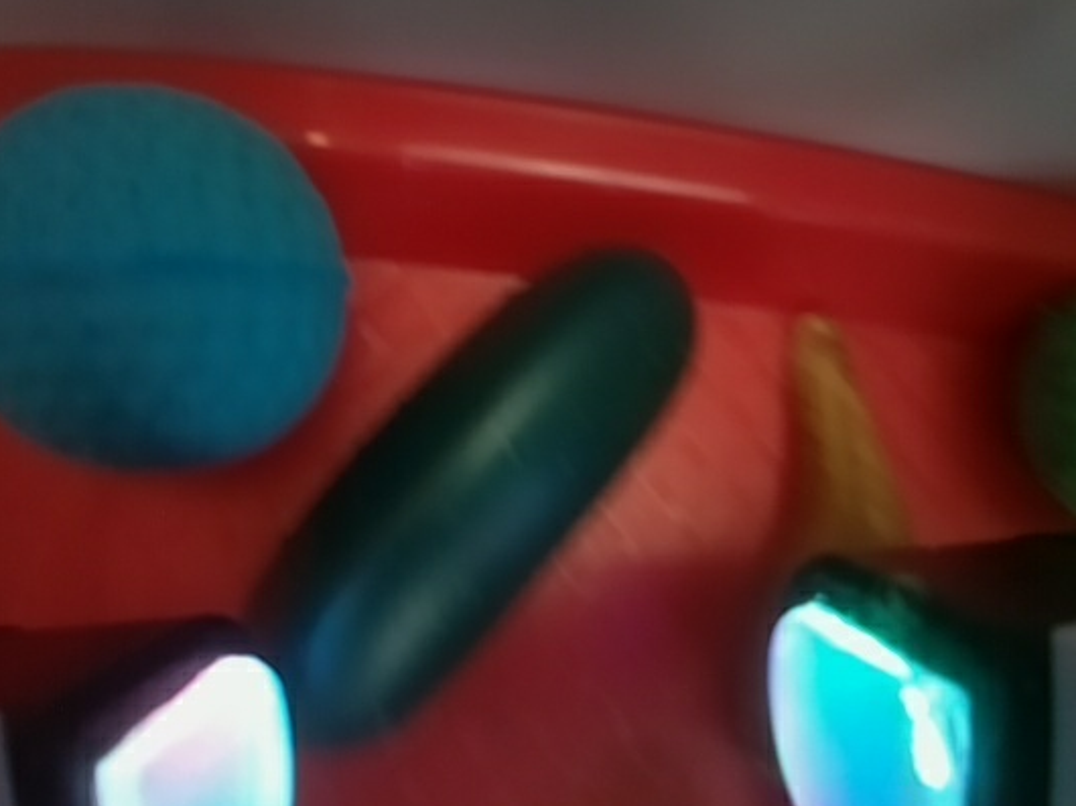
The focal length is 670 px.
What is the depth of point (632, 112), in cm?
8.7
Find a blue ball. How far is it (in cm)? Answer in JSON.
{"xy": [137, 271], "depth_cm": 5.5}
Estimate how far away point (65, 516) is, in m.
0.08
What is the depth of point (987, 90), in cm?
7.9
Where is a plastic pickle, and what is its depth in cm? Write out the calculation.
Location: (482, 484)
Edges: (295, 702), (653, 260)
Apparent size = √((653 − 295)² + (702 − 260)²) = 569 px
Real size ≈ 6.3 cm
Depth = focal length × real size ÷ apparent size = 670 × 6.3 ÷ 569 = 7.4 cm
